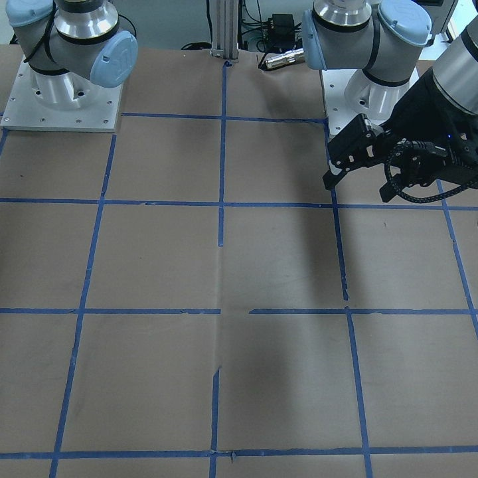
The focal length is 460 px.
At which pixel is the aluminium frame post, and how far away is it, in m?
(225, 13), 1.093 m
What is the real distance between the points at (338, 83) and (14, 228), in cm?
80.9
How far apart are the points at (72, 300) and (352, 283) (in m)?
0.53
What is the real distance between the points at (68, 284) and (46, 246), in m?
0.10
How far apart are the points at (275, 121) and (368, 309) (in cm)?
49.7
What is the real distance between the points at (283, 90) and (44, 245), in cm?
65.3
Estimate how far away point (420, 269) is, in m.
0.91
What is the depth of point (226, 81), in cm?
115.1
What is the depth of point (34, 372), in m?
0.78
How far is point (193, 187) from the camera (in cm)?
98.9
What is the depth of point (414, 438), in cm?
75.5
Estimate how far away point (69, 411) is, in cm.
75.2
